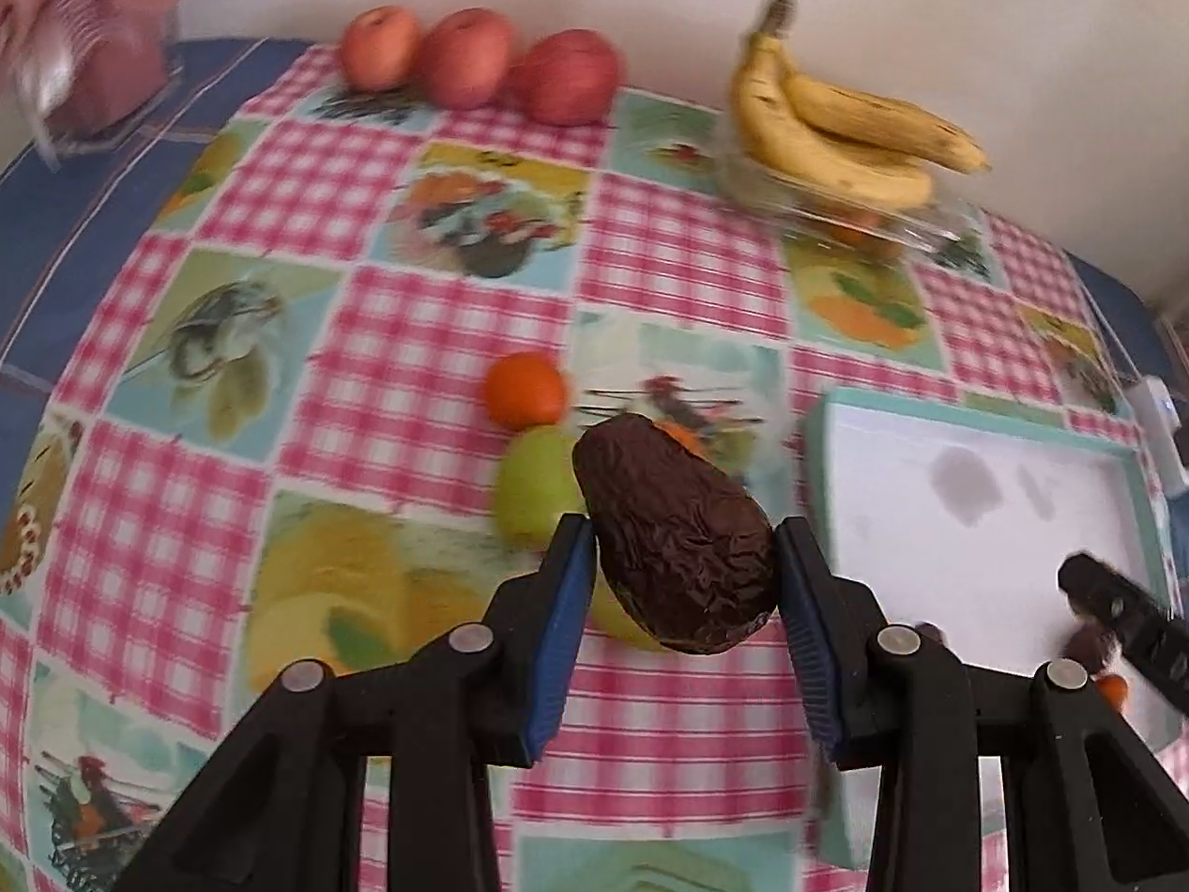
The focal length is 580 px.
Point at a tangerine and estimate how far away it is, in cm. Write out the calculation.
Position in the image: (525, 389)
Edges: (481, 400), (566, 381)
Apparent size = √((566 − 481)² + (400 − 381)²) = 87 px
Physical size ≈ 3.8 cm
Distance = focal length × physical size ÷ apparent size = 580 × 3.8 ÷ 87 = 25.3 cm
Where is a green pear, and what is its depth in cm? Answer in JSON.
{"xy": [532, 492], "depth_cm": 21.0}
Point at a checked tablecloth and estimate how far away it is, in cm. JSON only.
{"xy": [443, 356], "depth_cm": 26.5}
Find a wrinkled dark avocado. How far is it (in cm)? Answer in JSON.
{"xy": [679, 544], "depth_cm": 10.4}
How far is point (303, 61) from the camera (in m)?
0.367
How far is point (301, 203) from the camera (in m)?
0.284
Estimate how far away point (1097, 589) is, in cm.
15.4
